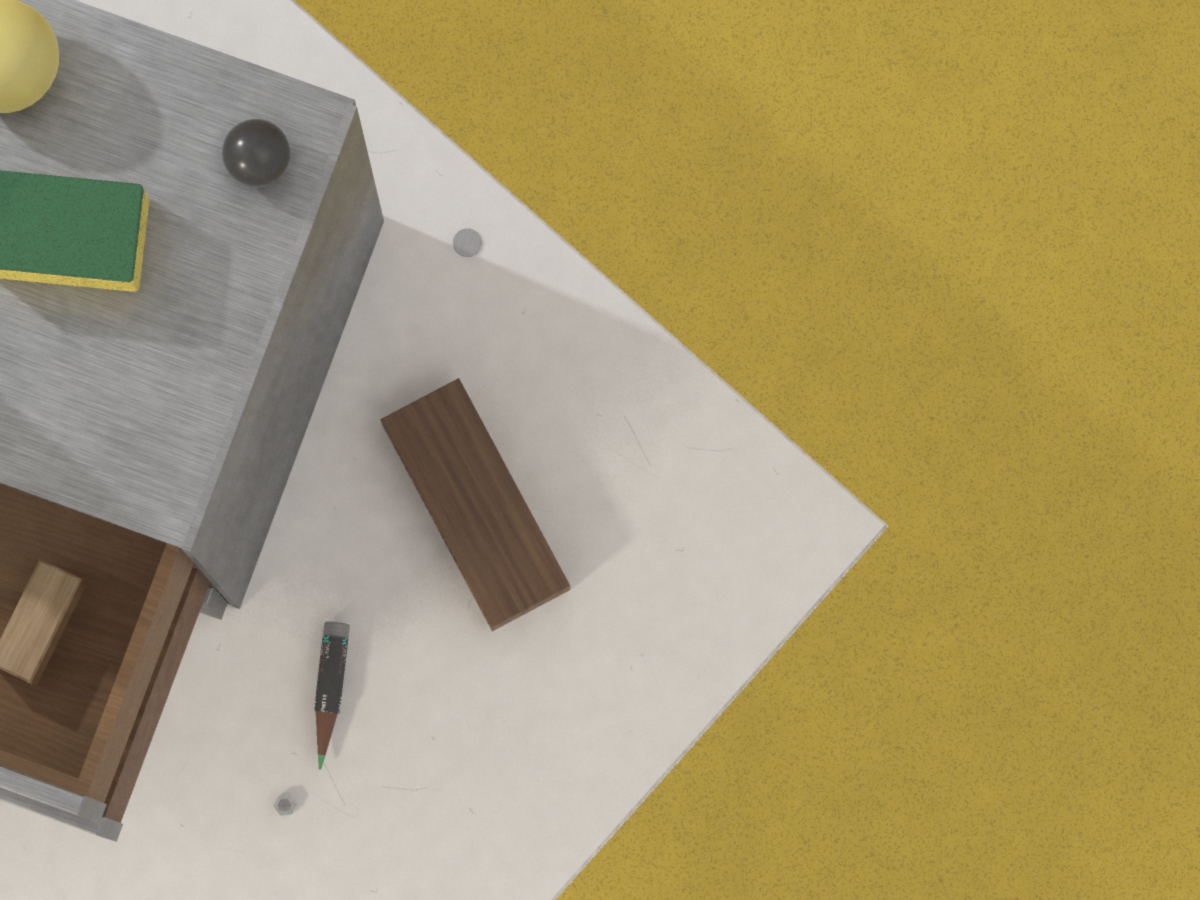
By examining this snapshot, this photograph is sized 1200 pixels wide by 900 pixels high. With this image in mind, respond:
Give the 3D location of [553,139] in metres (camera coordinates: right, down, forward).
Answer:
(-0.041, -0.277, 3.758)

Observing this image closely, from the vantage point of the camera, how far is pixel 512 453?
2.825 meters

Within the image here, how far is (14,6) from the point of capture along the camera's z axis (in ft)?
7.958

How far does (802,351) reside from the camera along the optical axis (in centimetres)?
373.5

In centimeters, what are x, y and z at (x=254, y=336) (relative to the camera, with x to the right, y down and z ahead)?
(-20.1, -6.6, 245.7)

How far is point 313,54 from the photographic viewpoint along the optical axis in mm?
2859

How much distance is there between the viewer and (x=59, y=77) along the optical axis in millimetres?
2475

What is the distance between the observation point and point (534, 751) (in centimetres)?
280.0

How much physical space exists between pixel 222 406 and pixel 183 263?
88 millimetres

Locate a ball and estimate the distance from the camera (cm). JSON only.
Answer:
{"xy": [256, 153], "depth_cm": 243.1}

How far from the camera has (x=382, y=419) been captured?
279.5 cm

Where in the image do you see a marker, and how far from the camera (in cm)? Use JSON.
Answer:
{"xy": [330, 683], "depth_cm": 278.7}

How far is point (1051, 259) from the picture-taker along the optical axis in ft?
12.295

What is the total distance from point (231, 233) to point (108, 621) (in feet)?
0.856

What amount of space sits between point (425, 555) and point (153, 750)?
22.2 centimetres

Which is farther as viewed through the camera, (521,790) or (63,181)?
(521,790)

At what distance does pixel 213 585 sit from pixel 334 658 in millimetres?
137

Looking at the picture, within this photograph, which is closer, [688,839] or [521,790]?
[521,790]

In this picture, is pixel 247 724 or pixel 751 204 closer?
pixel 247 724
